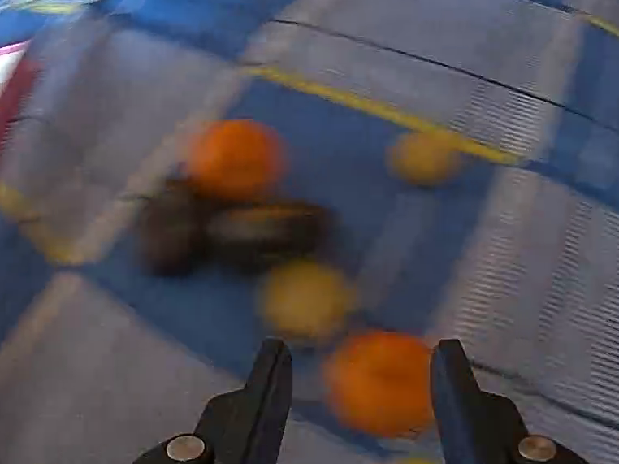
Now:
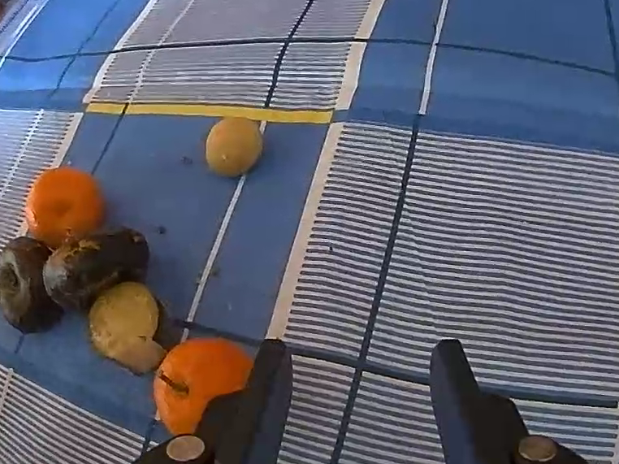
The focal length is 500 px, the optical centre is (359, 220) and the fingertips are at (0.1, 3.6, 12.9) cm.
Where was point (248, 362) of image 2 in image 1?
[425, 362]
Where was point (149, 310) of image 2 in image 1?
[331, 292]
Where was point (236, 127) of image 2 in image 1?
[428, 144]
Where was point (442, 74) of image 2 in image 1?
[605, 152]
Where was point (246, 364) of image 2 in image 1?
[424, 364]
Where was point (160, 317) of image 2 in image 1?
[338, 301]
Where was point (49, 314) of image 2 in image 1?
[197, 265]
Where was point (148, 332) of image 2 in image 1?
[327, 313]
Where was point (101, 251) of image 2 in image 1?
[296, 223]
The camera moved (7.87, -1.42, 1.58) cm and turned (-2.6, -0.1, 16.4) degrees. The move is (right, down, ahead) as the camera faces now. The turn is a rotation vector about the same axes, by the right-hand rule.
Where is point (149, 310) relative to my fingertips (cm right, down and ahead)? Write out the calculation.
Same point in image 1: (331, 292)
Lens distortion: too large to triangulate
Depth by eye ≈ 18.0 cm
Right of the camera ≈ -8.2 cm
Down from the camera ≈ 3.5 cm
Offset = (right, down, depth) - fingertips = (-8.2, 3.5, 18.0) - (0.1, 3.6, 12.9) = (-8.3, -0.1, 5.1) cm
Would closing now pinch that exact spot? no
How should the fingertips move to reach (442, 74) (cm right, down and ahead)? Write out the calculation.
Same point in image 1: (605, 152)
Lens distortion: too large to triangulate
Depth by eye ≈ 23.1 cm
Right of the camera ≈ 4.0 cm
Down from the camera ≈ -7.0 cm
Offset = (right, down, depth) - fingertips = (4.0, -7.0, 23.1) - (0.1, 3.6, 12.9) = (3.9, -10.6, 10.2) cm
Would closing now pinch that exact spot? no
